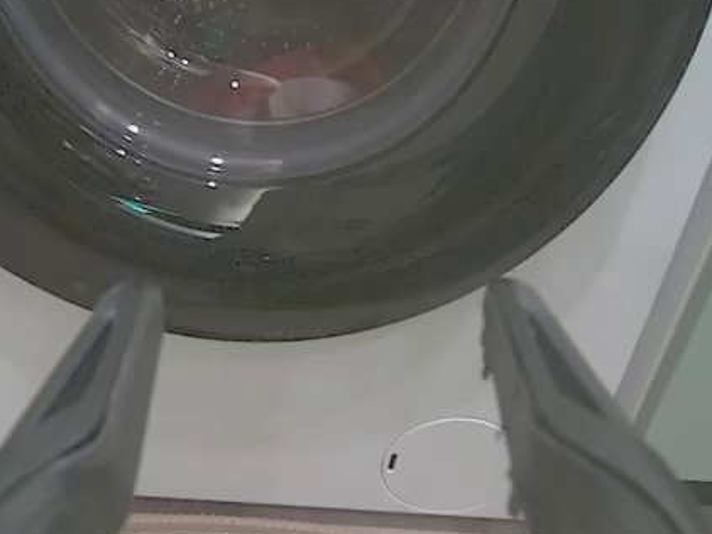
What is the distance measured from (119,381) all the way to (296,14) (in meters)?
0.42

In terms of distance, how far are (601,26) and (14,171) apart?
346 mm

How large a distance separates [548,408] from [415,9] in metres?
0.42

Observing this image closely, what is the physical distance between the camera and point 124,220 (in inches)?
19.90

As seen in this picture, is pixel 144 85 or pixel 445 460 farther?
pixel 445 460

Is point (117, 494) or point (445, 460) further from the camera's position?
point (445, 460)

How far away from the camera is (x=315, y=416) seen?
64.8 cm

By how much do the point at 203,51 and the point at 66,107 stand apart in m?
0.09

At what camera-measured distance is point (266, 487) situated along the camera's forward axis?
694 mm

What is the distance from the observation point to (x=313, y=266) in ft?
1.71

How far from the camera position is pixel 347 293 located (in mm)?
527

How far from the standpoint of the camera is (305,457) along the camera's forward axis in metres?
0.67

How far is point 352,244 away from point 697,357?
298mm

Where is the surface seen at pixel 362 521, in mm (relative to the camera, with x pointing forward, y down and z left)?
(737, 220, -5)

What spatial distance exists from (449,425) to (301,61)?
313 mm

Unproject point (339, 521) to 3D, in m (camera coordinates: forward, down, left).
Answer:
(0.731, 0.218, 0.016)

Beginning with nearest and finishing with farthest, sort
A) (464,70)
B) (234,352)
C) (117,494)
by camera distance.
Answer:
1. (117,494)
2. (464,70)
3. (234,352)

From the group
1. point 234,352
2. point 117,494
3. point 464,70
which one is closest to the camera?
point 117,494

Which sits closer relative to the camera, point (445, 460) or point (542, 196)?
point (542, 196)

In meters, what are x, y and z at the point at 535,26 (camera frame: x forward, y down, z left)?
(0.450, -0.133, -0.098)

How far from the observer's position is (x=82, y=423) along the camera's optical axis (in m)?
0.09

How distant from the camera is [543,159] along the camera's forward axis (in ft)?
1.58

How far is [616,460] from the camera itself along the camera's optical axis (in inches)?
3.03
